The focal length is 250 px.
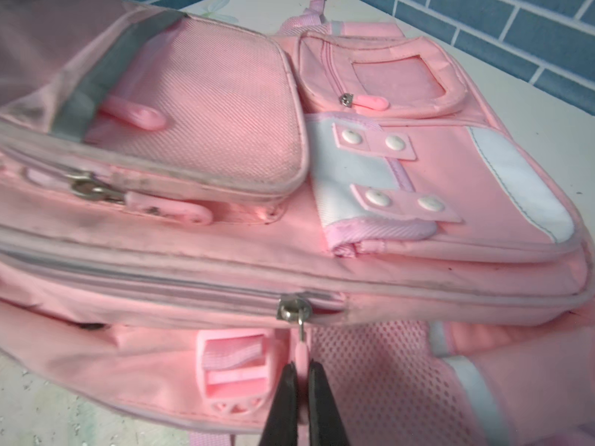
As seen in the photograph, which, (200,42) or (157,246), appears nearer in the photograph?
(157,246)

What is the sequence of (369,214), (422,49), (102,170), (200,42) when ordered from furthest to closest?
(422,49) → (200,42) → (369,214) → (102,170)

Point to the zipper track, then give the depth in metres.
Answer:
(168,281), 0.093 metres

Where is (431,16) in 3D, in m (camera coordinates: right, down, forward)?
(0.211, -0.304, 0.406)

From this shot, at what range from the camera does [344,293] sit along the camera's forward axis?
0.10 metres

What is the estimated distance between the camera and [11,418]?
176 millimetres

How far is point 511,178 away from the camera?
0.16 m

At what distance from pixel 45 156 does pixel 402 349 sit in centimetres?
15.1

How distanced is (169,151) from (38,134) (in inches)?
1.53

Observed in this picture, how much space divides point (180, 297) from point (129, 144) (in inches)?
2.41

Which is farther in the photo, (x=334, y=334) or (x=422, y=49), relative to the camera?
(x=422, y=49)

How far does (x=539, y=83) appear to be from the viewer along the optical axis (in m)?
0.33

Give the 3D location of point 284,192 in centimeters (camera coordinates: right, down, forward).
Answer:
(-0.6, -1.2, 11.3)

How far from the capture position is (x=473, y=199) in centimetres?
14.9

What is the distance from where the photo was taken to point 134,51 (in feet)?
0.48

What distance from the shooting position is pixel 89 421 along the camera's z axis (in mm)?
170

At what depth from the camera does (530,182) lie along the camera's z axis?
0.516ft

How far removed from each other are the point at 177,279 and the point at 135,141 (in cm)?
5.7
